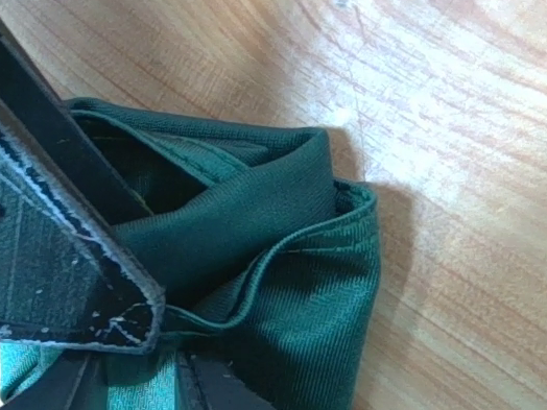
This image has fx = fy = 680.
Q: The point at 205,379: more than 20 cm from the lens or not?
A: no
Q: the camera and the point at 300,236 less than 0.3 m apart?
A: yes
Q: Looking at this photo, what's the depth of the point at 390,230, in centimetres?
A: ~13.8 cm
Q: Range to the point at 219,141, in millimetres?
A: ~144 mm
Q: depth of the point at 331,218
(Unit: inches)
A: ~5.4 in
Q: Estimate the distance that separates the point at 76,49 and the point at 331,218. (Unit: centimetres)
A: ~7.7 cm
